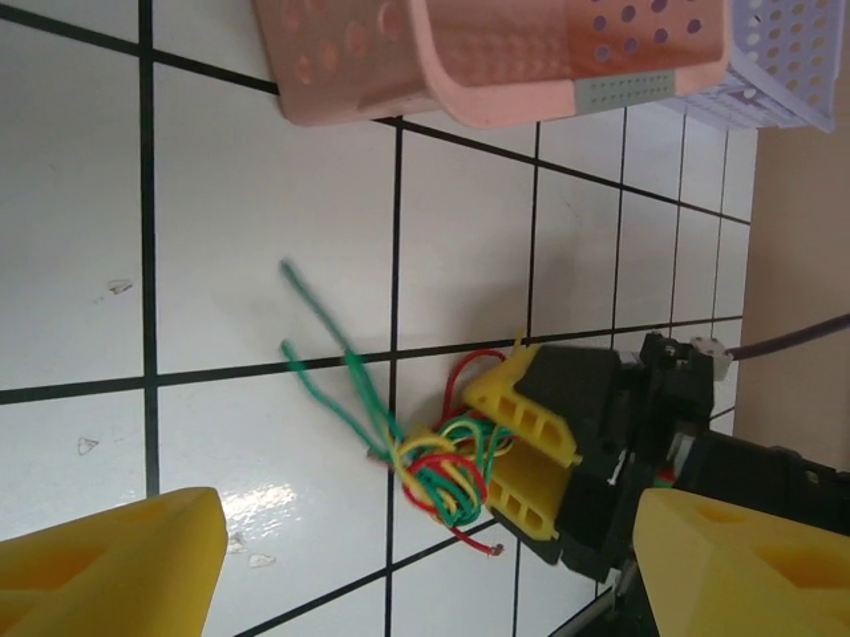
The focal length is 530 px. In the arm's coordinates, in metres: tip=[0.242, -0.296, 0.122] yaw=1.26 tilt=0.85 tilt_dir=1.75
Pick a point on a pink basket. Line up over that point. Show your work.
Pink basket: at (500, 63)
Spot straight below the gripper: (187, 401)
Error right in the picture ≈ 0.154 m
Error up in the picture ≈ 0.145 m
Picture right, in the arm's axes = (cos(yaw), sin(yaw)) = (cos(1.26), sin(1.26)) = (0.306, 0.952)
Picture up, in the arm's axes = (-sin(yaw), cos(yaw)) = (-0.952, 0.306)
Move = error right * picture right + error up * picture up = 0.154 * (0.306, 0.952) + 0.145 * (-0.952, 0.306) = (-0.091, 0.191) m
Goal = tip + move = (0.242, -0.296) + (-0.091, 0.191) = (0.151, -0.105) m
Distance to move = sqrt((-0.091)^2 + 0.191^2) = 0.212 m
Lined up to begin with (within 0.02 m)? 0.212 >= 0.02, so no
